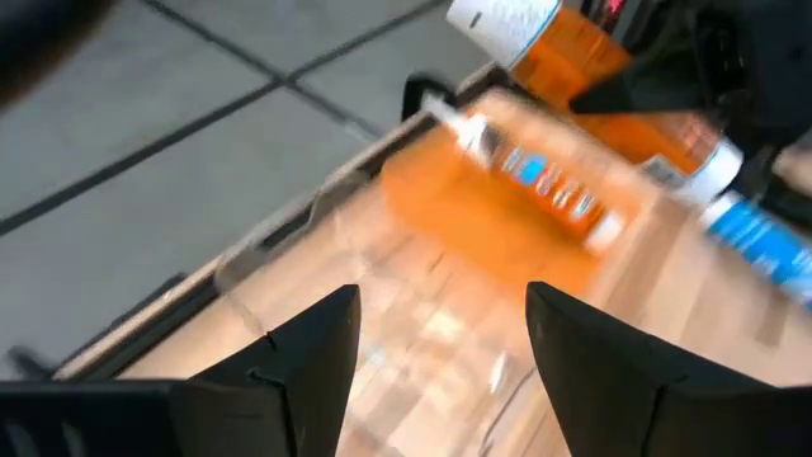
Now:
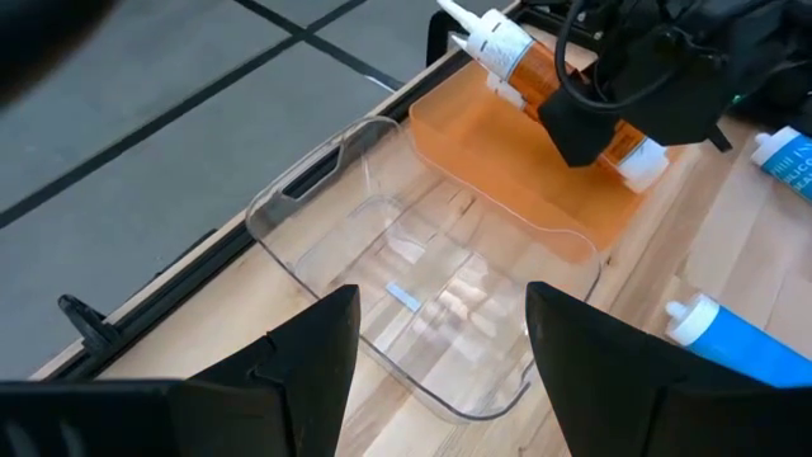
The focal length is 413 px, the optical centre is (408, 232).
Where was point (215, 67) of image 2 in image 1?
[192, 109]
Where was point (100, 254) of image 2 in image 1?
[52, 294]
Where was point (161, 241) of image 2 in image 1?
[121, 282]
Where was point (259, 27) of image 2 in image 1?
[239, 72]
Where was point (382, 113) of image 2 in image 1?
[357, 167]
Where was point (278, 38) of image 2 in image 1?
[258, 84]
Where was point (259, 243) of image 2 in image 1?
[224, 295]
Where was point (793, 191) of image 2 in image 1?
[736, 253]
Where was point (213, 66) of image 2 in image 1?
[191, 108]
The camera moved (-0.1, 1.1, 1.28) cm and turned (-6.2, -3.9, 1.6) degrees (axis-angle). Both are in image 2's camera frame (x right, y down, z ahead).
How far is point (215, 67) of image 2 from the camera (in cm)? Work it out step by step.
Same point in image 1: (192, 109)
Lens distortion: small
Corrected for the turn = (192, 109) rotated by (6.2, 3.9, -1.6) degrees = (215, 69)
Shift in y = 69 - 67 = 2 px, too small to triangulate
Depth by eye ≈ 202.4 cm
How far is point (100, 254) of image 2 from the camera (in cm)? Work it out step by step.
Same point in image 1: (52, 294)
Lens distortion: small
Corrected for the turn = (52, 294) rotated by (6.2, 3.9, -1.6) degrees = (103, 256)
Shift in x = 103 - 100 = 3 px, too small to triangulate
Depth by eye ≈ 146.4 cm
